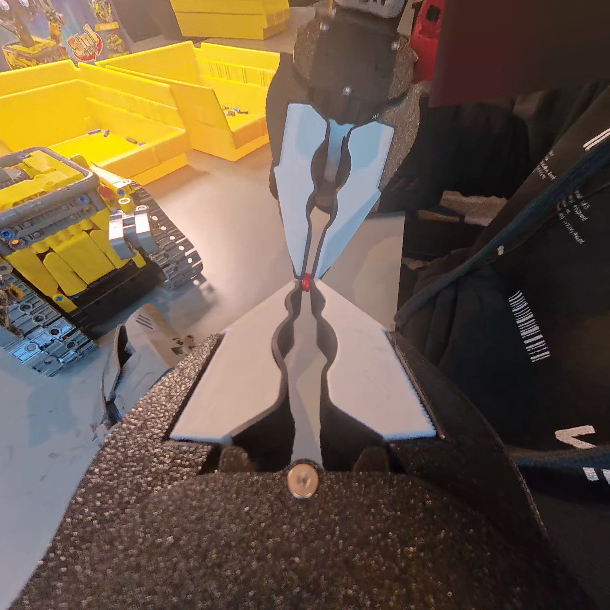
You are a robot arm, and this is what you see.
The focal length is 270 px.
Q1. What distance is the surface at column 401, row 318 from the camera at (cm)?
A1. 23.3

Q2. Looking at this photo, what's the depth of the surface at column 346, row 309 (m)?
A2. 0.109

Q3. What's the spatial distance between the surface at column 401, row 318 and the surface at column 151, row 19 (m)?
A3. 1.119

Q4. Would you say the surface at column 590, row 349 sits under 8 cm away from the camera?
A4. no

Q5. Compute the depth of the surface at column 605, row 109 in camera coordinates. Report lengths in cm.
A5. 15.2

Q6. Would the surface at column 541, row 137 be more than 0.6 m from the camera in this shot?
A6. no

